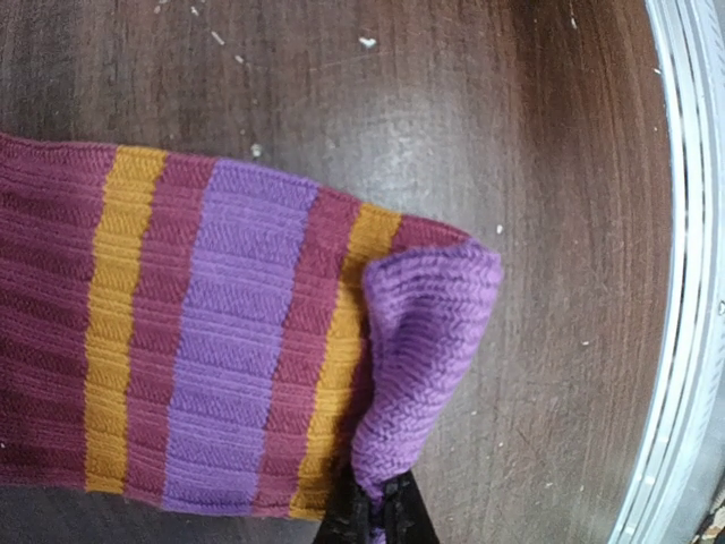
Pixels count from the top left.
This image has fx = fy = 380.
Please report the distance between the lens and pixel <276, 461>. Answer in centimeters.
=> 8.3 cm.
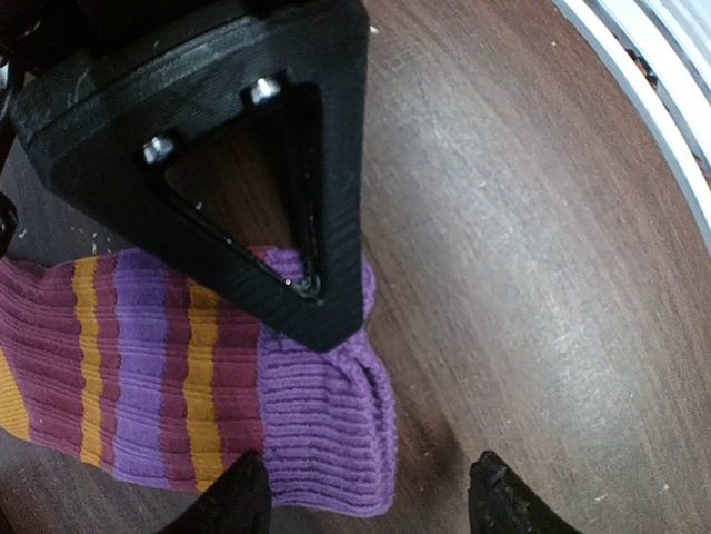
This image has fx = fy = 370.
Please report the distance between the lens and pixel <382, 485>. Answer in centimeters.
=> 10.0 cm.
